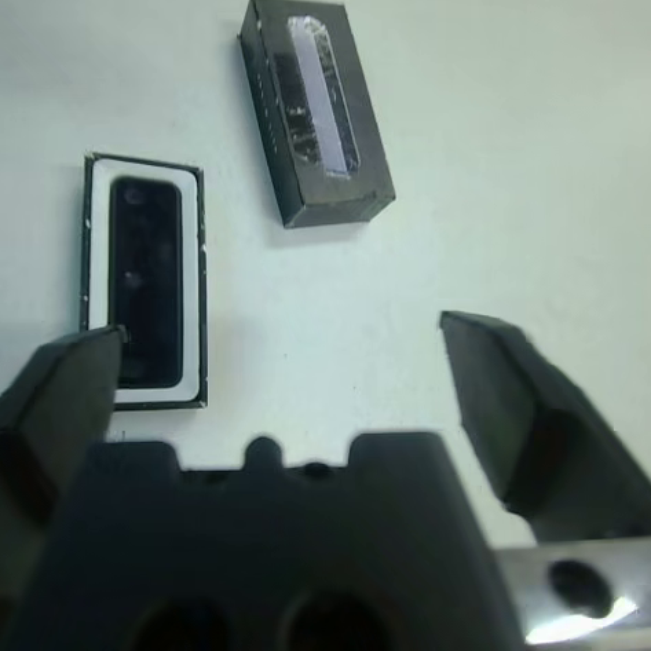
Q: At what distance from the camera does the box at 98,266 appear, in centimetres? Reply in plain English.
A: In this image, the depth of the box at 98,266 is roughly 16.2 centimetres.
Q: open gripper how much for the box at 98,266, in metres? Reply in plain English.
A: The breadth of the box at 98,266 is about 0.047 metres.
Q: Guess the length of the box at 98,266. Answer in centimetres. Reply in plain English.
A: At full length, the box at 98,266 measures close to 10.5 centimetres.
